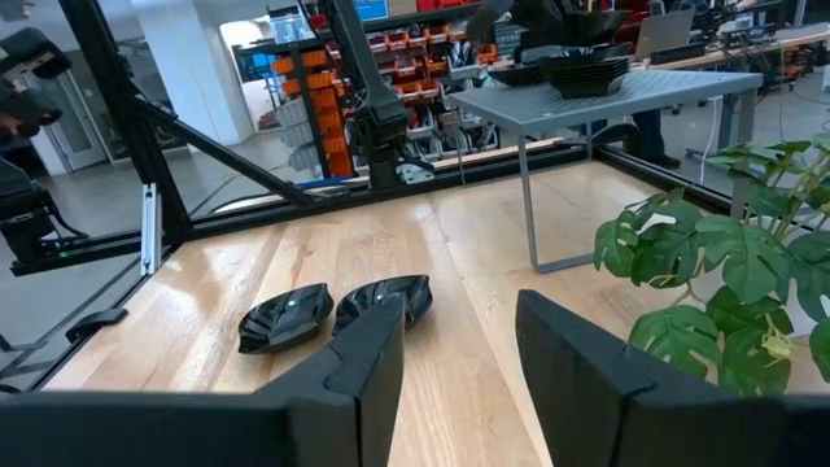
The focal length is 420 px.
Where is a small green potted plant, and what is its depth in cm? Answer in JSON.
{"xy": [747, 263], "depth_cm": 22.8}
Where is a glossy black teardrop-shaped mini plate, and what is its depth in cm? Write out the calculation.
Pixel: (280, 323)
Opposite edges: (240, 339), (332, 302)
Size in the image = √((332 − 240)² + (339 − 302)²) = 99 px
Physical size ≈ 8.9 cm
Distance from the camera = focal length × physical size / size in the image = 420 × 8.9 / 99 = 37.8 cm
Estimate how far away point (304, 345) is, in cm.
38.9
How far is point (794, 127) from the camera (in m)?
2.83
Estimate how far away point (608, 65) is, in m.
0.39
